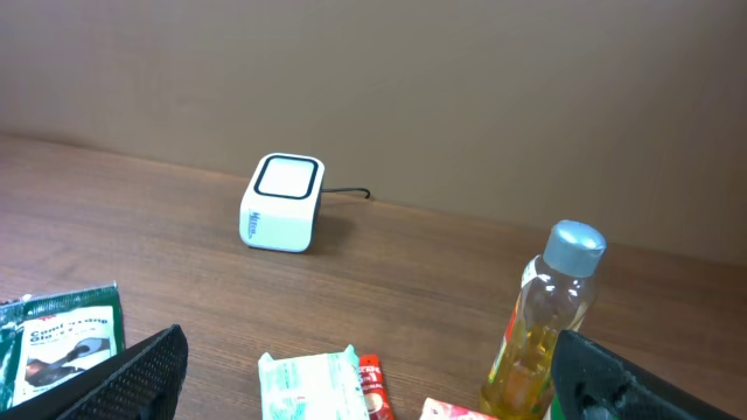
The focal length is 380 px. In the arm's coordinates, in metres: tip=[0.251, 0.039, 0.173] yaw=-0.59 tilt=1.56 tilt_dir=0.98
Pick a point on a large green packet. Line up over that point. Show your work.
Large green packet: at (61, 328)
Going straight down, the gripper lands: below the picture
Error right in the picture ≈ -0.235 m
Error up in the picture ≈ 0.164 m
Picture right, in the arm's axes = (cos(yaw), sin(yaw)) = (cos(-0.59), sin(-0.59)) = (0.831, -0.556)
Picture up, in the arm's axes = (-sin(yaw), cos(yaw)) = (0.556, 0.831)
Move = error right × picture right + error up × picture up = -0.235 × (0.831, -0.556) + 0.164 × (0.556, 0.831) = (-0.104, 0.267) m
Goal = tip + move = (0.251, 0.039) + (-0.104, 0.267) = (0.147, 0.306) m
Distance to move = √((-0.104)² + 0.267²) = 0.287 m
Already lined up (within 0.02 m)? 0.287 ≥ 0.02, so no
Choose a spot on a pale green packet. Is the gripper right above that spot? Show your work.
Pale green packet: at (312, 390)
Going straight down, the gripper lands: below the picture
Error right in the picture ≈ -0.022 m
Error up in the picture ≈ 0.112 m
Picture right, in the arm's axes = (cos(yaw), sin(yaw)) = (cos(-0.59), sin(-0.59)) = (0.831, -0.556)
Picture up, in the arm's axes = (-sin(yaw), cos(yaw)) = (0.556, 0.831)
Move = error right × picture right + error up × picture up = -0.022 × (0.831, -0.556) + 0.112 × (0.556, 0.831) = (0.044, 0.105) m
Goal = tip + move = (0.251, 0.039) + (0.044, 0.105) = (0.295, 0.144) m
Distance to move = √(0.044² + 0.105²) = 0.114 m
Lined up (within 0.02 m)? 0.114 ≥ 0.02, so no
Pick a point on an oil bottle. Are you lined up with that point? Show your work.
Oil bottle: at (558, 287)
Going straight down, the gripper lands: below the picture
Error right in the picture ≈ 0.126 m
Error up in the picture ≈ 0.121 m
Picture right, in the arm's axes = (cos(yaw), sin(yaw)) = (cos(-0.59), sin(-0.59)) = (0.831, -0.556)
Picture up, in the arm's axes = (-sin(yaw), cos(yaw)) = (0.556, 0.831)
Move = error right × picture right + error up × picture up = 0.126 × (0.831, -0.556) + 0.121 × (0.556, 0.831) = (0.172, 0.030) m
Goal = tip + move = (0.251, 0.039) + (0.172, 0.030) = (0.423, 0.069) m
Distance to move = √(0.172² + 0.030²) = 0.175 m
Lined up (within 0.02 m)? 0.175 ≥ 0.02, so no
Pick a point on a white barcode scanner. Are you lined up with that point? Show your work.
White barcode scanner: at (281, 200)
Going straight down, the gripper lands: below the picture
Error right in the picture ≈ -0.094 m
Error up in the picture ≈ 0.350 m
Picture right, in the arm's axes = (cos(yaw), sin(yaw)) = (cos(-0.59), sin(-0.59)) = (0.831, -0.556)
Picture up, in the arm's axes = (-sin(yaw), cos(yaw)) = (0.556, 0.831)
Move = error right × picture right + error up × picture up = -0.094 × (0.831, -0.556) + 0.350 × (0.556, 0.831) = (0.116, 0.343) m
Goal = tip + move = (0.251, 0.039) + (0.116, 0.343) = (0.367, 0.382) m
Distance to move = √(0.116² + 0.343²) = 0.362 m
Lined up (within 0.02 m)? 0.362 ≥ 0.02, so no
